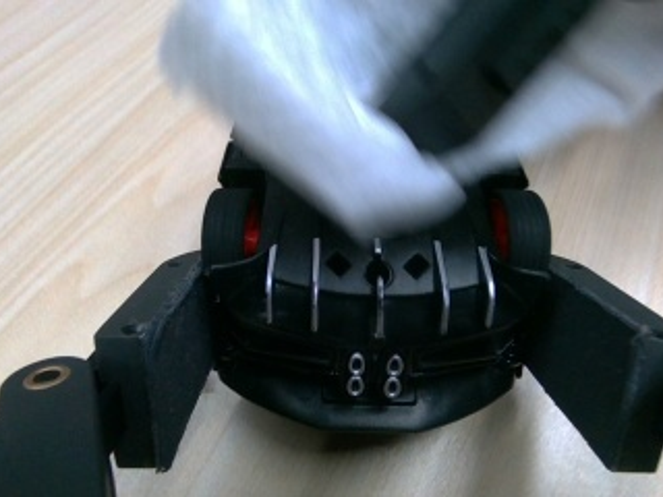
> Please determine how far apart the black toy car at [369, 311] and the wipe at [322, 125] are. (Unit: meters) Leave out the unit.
0.030
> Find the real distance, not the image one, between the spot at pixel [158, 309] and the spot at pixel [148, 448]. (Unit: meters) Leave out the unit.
0.020
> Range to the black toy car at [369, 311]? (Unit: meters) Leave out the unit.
0.073
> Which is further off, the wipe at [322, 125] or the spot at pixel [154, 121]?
spot at pixel [154, 121]
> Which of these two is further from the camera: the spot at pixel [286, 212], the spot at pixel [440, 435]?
spot at pixel [440, 435]
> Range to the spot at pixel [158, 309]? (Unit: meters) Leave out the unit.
0.063
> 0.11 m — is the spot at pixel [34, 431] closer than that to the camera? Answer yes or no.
Yes
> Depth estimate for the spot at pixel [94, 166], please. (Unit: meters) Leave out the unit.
0.159
